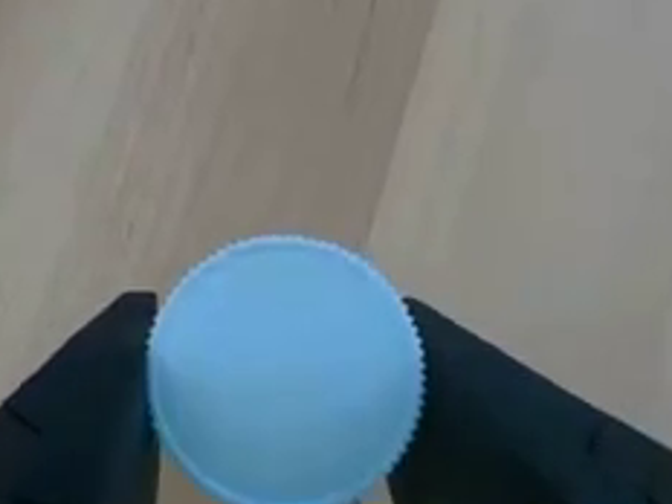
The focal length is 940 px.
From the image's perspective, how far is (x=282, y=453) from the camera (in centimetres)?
8.7

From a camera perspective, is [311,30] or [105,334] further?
[311,30]

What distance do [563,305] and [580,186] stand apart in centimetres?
1.9

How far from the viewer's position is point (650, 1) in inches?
6.44

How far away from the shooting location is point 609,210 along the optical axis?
158mm

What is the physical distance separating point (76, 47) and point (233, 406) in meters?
0.091

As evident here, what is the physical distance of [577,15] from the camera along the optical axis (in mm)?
162

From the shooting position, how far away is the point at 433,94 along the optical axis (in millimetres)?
158

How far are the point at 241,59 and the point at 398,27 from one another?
27mm

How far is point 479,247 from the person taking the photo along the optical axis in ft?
0.508

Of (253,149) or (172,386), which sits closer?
(172,386)

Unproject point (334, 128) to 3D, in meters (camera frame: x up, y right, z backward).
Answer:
(0.020, -0.001, -0.156)

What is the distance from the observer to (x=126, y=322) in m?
0.095

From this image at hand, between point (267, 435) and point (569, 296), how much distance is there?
0.081 meters

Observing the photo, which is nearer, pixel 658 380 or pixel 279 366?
pixel 279 366

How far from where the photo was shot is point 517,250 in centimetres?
15.5

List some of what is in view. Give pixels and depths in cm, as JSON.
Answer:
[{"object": "pale blue cap", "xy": [285, 372], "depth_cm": 8.8}]

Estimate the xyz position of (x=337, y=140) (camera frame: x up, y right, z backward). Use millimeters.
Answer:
(18, 0, -156)
